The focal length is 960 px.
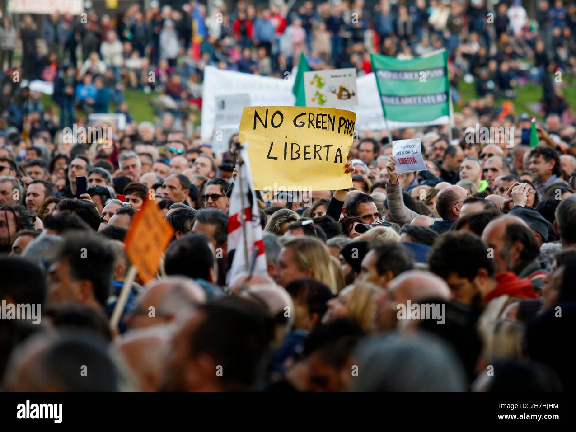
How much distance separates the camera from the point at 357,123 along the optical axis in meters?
17.3

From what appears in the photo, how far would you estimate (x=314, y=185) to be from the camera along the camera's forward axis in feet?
28.9

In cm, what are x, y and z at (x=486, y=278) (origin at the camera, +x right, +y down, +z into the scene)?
(114, 36, 551)

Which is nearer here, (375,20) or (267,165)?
(267,165)

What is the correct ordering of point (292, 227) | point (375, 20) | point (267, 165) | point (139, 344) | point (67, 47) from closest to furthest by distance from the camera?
point (139, 344) → point (292, 227) → point (267, 165) → point (67, 47) → point (375, 20)

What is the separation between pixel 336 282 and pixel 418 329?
8.37 feet

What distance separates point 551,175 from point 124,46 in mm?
21151

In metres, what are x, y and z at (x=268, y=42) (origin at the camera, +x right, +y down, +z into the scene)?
(-0.63, -5.60, 30.94)

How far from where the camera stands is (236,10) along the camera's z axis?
34562 mm

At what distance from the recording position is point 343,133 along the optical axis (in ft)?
29.8

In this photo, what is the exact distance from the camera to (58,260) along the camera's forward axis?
16.6 ft

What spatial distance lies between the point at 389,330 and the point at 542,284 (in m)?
1.68

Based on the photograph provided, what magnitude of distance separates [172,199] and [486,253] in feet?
16.7

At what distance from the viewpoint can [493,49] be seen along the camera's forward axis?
33.2 meters

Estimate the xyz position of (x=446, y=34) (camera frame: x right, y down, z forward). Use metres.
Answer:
(5.47, -6.28, 33.13)

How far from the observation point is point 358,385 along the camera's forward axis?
10.5 feet

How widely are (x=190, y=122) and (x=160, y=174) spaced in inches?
546

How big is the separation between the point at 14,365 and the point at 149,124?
16715 mm

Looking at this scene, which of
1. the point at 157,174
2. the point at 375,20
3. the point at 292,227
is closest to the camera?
the point at 292,227

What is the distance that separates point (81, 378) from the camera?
312cm

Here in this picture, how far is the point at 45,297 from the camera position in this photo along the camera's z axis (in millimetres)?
4863

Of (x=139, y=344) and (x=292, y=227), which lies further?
(x=292, y=227)

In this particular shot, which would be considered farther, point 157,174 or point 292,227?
point 157,174
